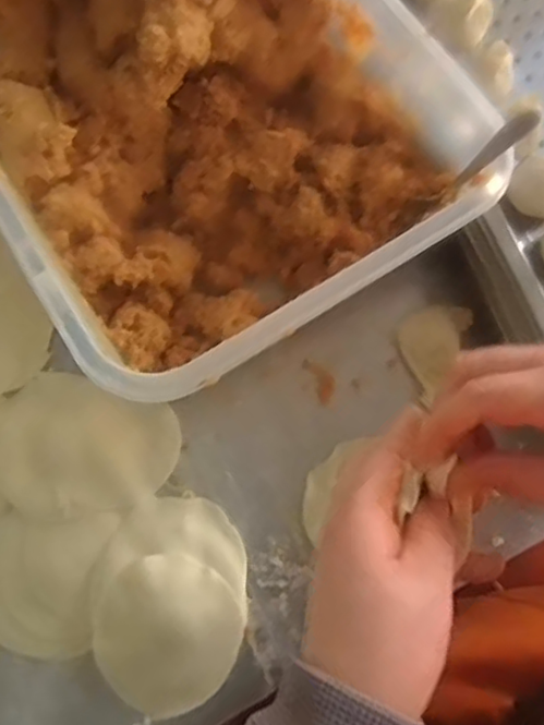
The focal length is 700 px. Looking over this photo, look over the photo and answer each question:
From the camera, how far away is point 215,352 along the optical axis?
0.358 m

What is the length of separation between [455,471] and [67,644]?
0.252m

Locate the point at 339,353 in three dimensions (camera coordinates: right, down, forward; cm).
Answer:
(4.7, -0.8, 48.7)

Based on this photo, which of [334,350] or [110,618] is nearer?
[110,618]

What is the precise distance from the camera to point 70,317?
0.356 meters

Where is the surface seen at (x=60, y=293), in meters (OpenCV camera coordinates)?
(-0.109, -0.036, 0.357)

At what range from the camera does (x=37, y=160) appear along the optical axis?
411 mm

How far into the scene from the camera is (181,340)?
1.536ft

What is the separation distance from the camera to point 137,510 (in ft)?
1.467

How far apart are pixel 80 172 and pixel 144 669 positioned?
0.301 meters

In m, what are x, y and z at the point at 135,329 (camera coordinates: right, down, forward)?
(-0.087, -0.022, 0.445)

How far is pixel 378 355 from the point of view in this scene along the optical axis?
489 millimetres

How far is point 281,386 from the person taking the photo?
48.0 cm

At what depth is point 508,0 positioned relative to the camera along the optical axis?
50.0 centimetres

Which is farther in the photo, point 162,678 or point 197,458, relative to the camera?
point 197,458

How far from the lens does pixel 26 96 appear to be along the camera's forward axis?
432 millimetres

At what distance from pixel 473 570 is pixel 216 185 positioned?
10.95 inches

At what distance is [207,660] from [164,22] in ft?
1.236

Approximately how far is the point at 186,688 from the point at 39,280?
9.59 inches

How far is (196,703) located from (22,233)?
0.918 ft

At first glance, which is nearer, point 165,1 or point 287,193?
point 165,1
